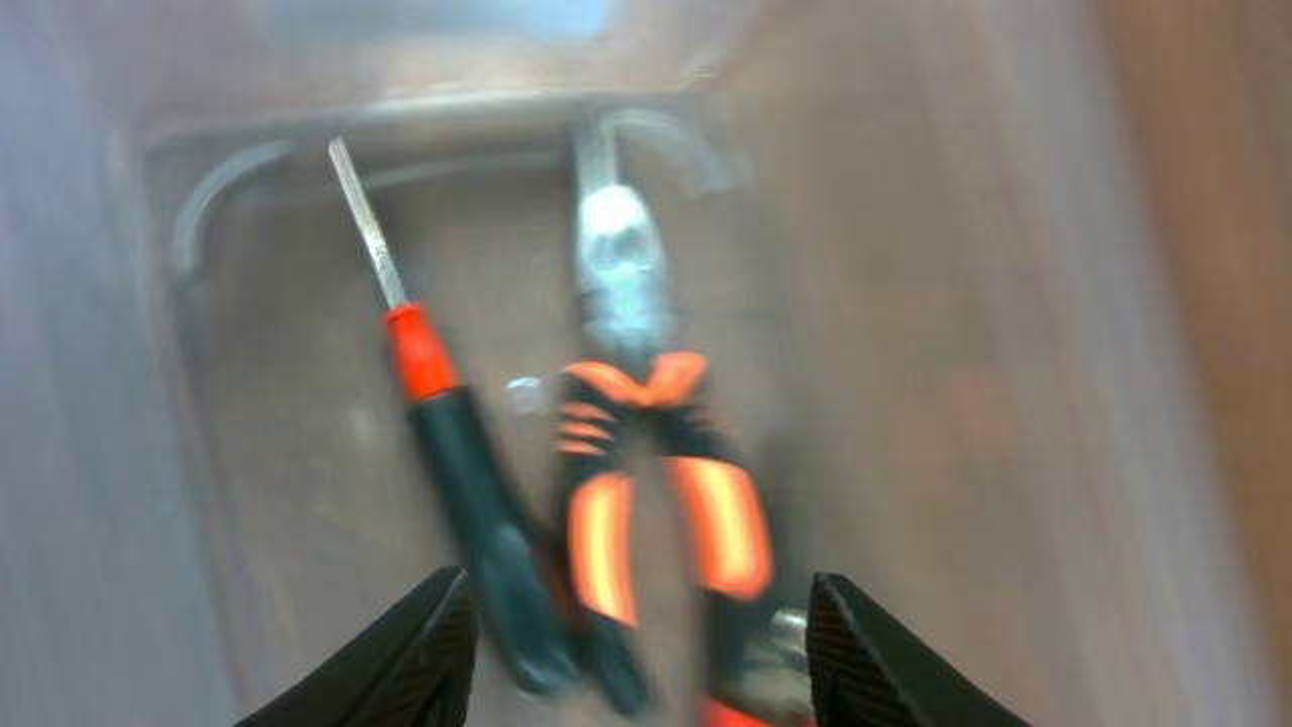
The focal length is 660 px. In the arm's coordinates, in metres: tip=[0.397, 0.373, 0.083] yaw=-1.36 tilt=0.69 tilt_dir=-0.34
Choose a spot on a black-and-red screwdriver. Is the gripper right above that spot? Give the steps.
Black-and-red screwdriver: at (491, 524)
Going straight down, the gripper lands at: (524, 541)
Offset right in the picture ~ -0.007 m
Offset up in the picture ~ 0.005 m
Picture right, in the arm's axes = (cos(yaw), sin(yaw)) = (cos(-1.36), sin(-1.36)) = (0.209, -0.978)
Picture up, in the arm's axes = (-sin(yaw), cos(yaw)) = (0.978, 0.209)
Move = offset right * picture right + offset up * picture up = -0.007 * (0.209, -0.978) + 0.005 * (0.978, 0.209) = (0.003, 0.008) m
Goal = tip + move = (0.397, 0.373) + (0.003, 0.008) = (0.400, 0.381) m
Distance to move = sqrt(0.003**2 + 0.008**2) = 0.009 m
Lined up (within 0.02 m)? 0.009 < 0.02, so yes
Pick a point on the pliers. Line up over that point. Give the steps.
Pliers: at (634, 386)
Going straight down, the gripper lands at: (524, 541)
Offset right in the picture ~ 0.033 m
Offset up in the picture ~ 0.040 m
Picture right, in the arm's axes = (cos(yaw), sin(yaw)) = (cos(-1.36), sin(-1.36)) = (0.209, -0.978)
Picture up, in the arm's axes = (-sin(yaw), cos(yaw)) = (0.978, 0.209)
Move = offset right * picture right + offset up * picture up = 0.033 * (0.209, -0.978) + 0.040 * (0.978, 0.209) = (0.046, -0.024) m
Goal = tip + move = (0.397, 0.373) + (0.046, -0.024) = (0.443, 0.349) m
Distance to move = sqrt(0.046**2 + (-0.024)**2) = 0.052 m
Already lined up (within 0.02 m)? 0.052 >= 0.02, so no
